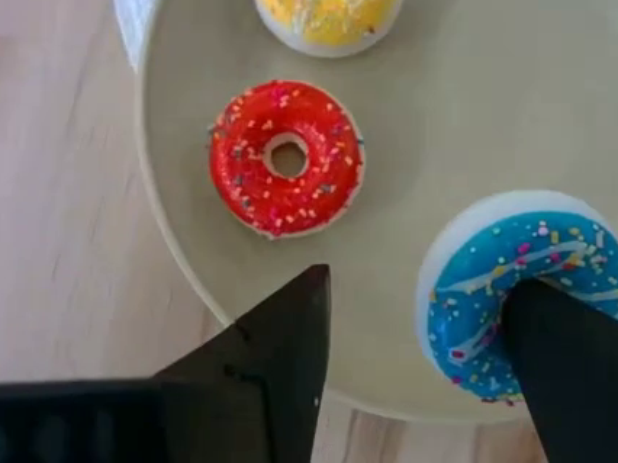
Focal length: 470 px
TCP-closest the beige plate at (x=608, y=86) or the mini blue donut at (x=482, y=257) ... The mini blue donut
jaw tips to the mini red donut at (x=286, y=158) forward along the approach axis ... 0.05 m
TCP correction for the mini red donut at (x=286, y=158) ... Left: 0.04 m and up: 0.02 m
